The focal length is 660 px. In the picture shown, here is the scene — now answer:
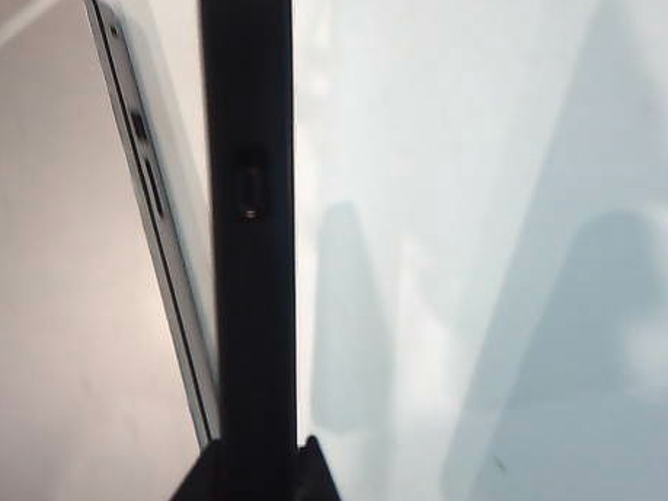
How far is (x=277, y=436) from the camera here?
89mm

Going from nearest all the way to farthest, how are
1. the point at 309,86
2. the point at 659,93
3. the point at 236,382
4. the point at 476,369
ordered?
1. the point at 236,382
2. the point at 659,93
3. the point at 476,369
4. the point at 309,86

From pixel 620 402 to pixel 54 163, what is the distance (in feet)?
0.741

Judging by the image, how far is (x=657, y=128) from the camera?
18.1 centimetres

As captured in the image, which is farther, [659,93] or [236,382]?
[659,93]

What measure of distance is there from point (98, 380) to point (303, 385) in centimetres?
8.4

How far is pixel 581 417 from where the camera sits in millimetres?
195

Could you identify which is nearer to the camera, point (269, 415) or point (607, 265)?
point (269, 415)

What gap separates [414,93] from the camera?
0.215m

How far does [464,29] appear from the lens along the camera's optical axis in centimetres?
20.6

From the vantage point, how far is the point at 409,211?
8.55 inches

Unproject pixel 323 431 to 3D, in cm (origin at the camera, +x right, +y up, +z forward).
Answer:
(-0.4, -6.3, 23.6)

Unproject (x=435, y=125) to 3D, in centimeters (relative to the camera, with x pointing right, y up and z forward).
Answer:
(3.3, 4.0, 21.2)

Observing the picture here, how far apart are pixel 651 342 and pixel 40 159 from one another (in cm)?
23.8

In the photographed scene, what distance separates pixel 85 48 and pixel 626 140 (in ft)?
0.668

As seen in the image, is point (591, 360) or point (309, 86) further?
point (309, 86)

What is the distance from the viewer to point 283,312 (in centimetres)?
8.4

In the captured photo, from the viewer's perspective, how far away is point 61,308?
0.271 m

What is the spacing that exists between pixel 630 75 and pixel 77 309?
0.215 m

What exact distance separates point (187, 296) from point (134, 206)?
4.0 centimetres

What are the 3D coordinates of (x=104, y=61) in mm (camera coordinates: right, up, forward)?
(-92, 75, 260)

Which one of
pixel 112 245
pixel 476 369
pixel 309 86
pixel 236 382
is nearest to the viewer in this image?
pixel 236 382

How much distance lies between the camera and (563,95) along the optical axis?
19.2cm
